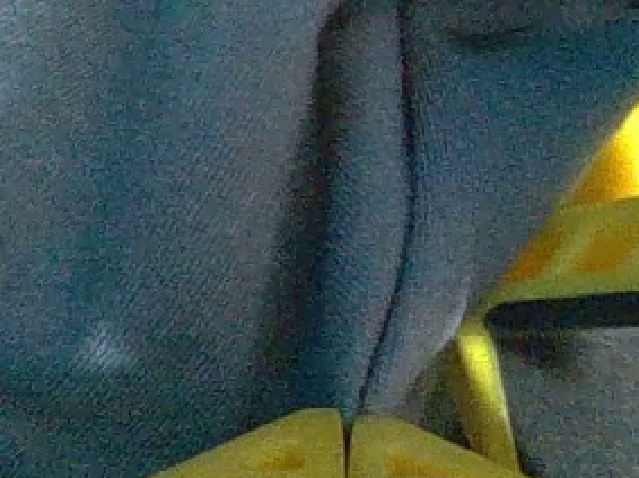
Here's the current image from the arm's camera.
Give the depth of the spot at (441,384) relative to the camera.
~4.2 inches
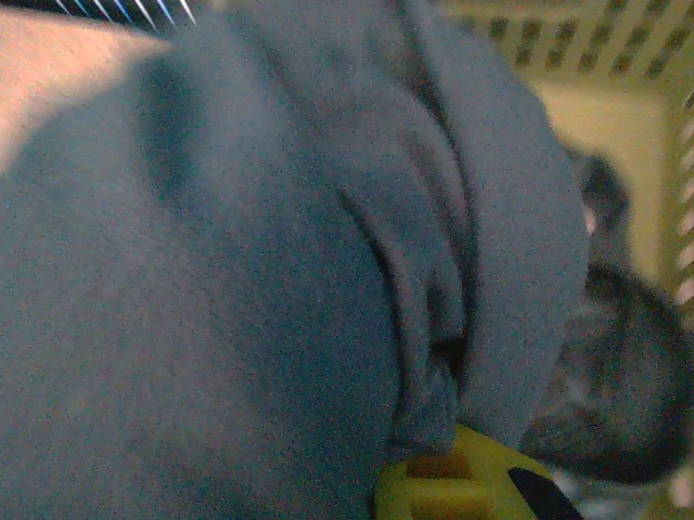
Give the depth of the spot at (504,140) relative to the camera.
~2.8 inches
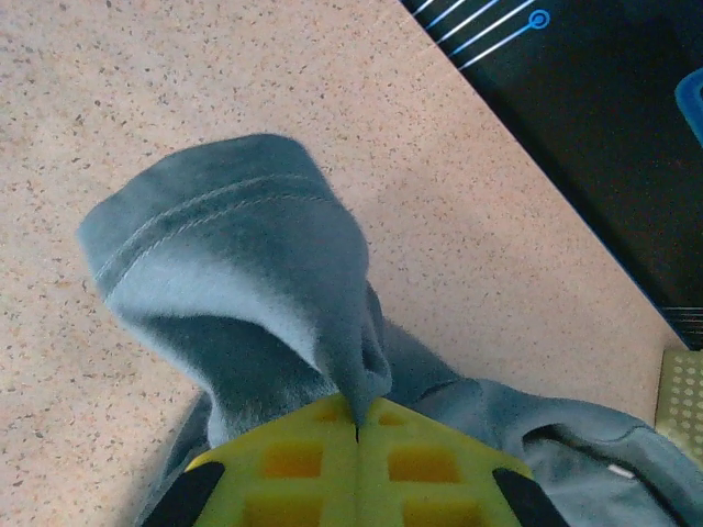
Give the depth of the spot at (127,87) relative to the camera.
~10.8 inches
